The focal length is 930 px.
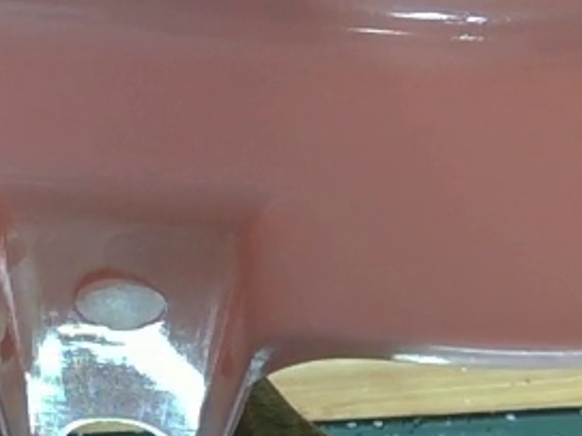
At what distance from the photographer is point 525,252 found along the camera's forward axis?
0.292ft

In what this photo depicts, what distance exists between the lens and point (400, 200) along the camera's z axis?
0.303ft

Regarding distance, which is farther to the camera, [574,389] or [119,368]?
[574,389]

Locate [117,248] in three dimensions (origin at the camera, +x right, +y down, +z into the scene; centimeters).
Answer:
(-1.7, 0.3, 9.0)

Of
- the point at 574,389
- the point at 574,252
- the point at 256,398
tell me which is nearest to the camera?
the point at 574,252

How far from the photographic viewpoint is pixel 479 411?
0.27 metres

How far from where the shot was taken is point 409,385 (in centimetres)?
25.1

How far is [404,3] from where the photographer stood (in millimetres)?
97

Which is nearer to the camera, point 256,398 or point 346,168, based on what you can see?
point 346,168

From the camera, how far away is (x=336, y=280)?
0.09 m

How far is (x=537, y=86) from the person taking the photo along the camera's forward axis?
0.312 feet

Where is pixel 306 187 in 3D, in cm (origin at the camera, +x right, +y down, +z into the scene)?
(0.1, -0.3, 9.3)

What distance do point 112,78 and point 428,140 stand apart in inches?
1.28

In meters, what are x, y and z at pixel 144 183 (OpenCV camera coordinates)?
(-0.015, -0.003, 0.092)

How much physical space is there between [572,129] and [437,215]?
15mm

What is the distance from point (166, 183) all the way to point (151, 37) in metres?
0.02

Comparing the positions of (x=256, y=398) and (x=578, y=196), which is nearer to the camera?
(x=578, y=196)

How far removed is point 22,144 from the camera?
0.09 metres

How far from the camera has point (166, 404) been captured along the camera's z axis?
10.0 centimetres

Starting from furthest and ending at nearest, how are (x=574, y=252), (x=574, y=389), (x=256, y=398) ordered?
(x=574, y=389) > (x=256, y=398) > (x=574, y=252)
